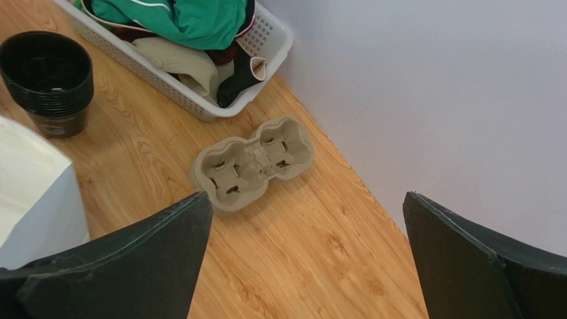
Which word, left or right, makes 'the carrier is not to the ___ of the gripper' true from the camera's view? right
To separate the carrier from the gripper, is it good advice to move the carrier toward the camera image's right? no
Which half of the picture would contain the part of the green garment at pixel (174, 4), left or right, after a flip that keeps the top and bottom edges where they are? right
